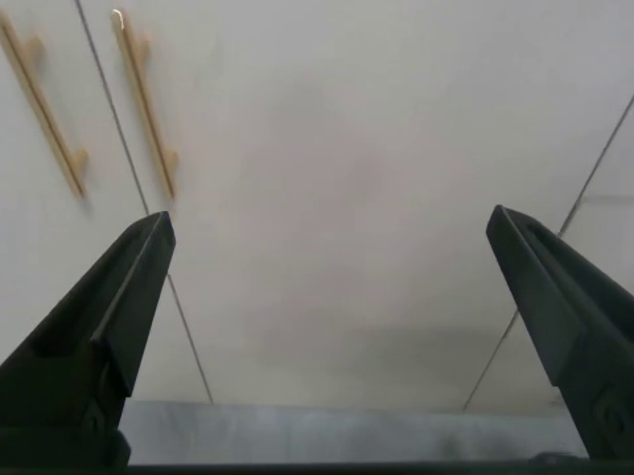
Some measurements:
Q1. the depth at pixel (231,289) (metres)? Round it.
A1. Pixel (231,289) sits about 0.46 m away.

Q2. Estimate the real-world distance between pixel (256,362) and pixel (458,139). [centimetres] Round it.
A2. 40 cm

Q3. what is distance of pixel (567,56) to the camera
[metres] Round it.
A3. The camera is 0.28 m from pixel (567,56).

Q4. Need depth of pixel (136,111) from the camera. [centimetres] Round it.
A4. Roughly 31 cm.

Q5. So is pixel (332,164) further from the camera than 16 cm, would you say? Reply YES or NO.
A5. YES

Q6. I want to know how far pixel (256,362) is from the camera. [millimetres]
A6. I'd estimate 586 mm.

